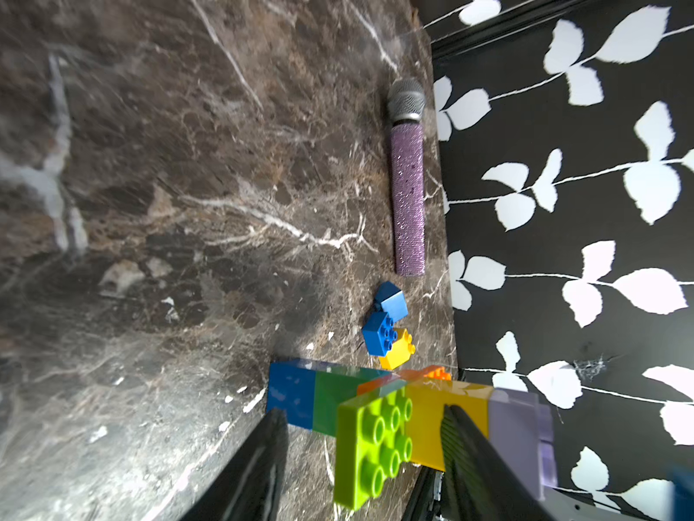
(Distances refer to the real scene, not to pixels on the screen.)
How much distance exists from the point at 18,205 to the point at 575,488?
3.172ft

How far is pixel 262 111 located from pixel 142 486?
205 mm

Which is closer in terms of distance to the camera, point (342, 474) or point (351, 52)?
point (342, 474)

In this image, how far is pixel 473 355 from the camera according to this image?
72.6 cm

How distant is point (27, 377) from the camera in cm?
10.8

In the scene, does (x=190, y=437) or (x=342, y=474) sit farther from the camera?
(x=190, y=437)

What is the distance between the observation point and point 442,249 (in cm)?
61.6

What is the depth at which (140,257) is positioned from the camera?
5.46 inches

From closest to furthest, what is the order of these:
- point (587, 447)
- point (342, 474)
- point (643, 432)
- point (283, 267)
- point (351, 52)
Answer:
point (342, 474) → point (283, 267) → point (351, 52) → point (643, 432) → point (587, 447)

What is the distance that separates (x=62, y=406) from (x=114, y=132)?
4.14 inches

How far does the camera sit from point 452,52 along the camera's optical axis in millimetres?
652

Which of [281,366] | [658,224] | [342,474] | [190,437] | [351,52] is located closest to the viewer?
[342,474]

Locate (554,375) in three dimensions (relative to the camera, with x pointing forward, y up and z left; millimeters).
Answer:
(639, -241, -468)

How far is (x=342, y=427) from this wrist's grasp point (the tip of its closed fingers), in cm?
1.6

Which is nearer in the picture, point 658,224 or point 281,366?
point 281,366

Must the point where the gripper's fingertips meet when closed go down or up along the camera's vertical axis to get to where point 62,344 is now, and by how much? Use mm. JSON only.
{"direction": "up", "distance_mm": 19}

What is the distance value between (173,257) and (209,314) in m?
0.035

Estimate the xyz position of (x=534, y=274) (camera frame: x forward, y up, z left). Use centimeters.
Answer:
(63.5, -2.9, -42.2)

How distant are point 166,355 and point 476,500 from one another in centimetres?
14.1

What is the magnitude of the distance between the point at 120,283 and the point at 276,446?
9.8 centimetres

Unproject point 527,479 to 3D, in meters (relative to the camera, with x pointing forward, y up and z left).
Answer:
(0.098, -0.070, -0.062)

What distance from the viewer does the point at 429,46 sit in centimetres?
60.3

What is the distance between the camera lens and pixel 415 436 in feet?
0.416

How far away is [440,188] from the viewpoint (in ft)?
2.050

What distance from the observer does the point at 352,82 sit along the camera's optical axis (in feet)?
1.030

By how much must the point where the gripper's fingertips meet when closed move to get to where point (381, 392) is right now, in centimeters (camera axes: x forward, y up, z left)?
(2.8, -0.4, -1.0)

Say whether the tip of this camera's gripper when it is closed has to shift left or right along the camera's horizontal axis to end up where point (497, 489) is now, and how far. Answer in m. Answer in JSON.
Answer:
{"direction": "right", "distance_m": 0.027}
